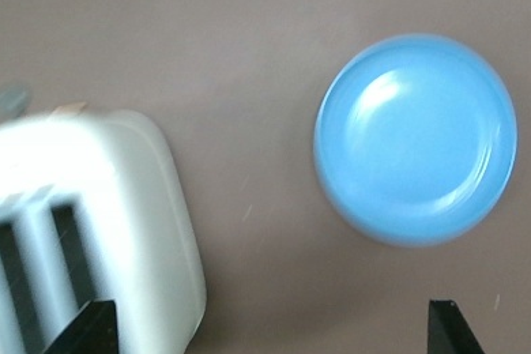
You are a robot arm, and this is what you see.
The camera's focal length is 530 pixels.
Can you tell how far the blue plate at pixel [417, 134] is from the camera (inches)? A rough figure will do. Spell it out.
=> Twenty-one inches
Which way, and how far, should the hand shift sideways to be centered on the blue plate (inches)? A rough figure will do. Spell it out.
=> Right five inches
